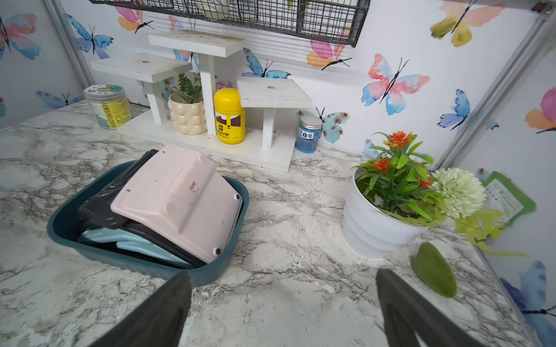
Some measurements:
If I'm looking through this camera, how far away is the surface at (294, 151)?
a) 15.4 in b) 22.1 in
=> b) 22.1 in
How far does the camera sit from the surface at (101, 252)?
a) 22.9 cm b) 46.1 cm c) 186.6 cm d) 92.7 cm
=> a) 22.9 cm
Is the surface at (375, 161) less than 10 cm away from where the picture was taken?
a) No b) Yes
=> a) No
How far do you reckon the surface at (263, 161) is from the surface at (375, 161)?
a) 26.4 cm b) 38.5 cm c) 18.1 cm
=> a) 26.4 cm
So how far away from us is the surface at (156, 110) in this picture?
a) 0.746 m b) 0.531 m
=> b) 0.531 m
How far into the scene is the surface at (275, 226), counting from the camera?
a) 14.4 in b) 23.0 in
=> a) 14.4 in
